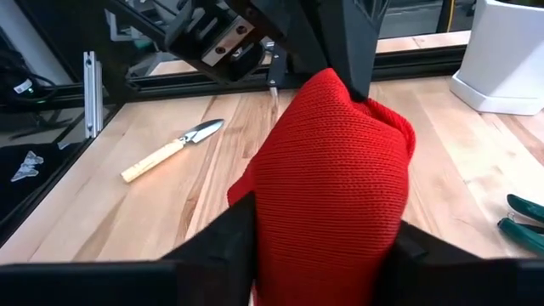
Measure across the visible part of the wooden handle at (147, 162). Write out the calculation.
Actual size ≈ 9.4 cm
Opposite edges: (123, 178), (182, 141)
Size in the image = √((182 - 123)² + (178 - 141)²) = 70 px
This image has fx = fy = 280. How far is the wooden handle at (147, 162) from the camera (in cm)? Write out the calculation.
Distance = focal length · actual size / size in the image = 280 · 9.4 / 70 = 37.6 cm
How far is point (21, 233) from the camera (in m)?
0.335
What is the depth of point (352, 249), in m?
0.070
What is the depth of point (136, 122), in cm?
49.1
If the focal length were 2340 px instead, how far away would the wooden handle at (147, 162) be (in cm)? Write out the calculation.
Distance = focal length · actual size / size in the image = 2340 · 9.4 / 70 = 314.2 cm
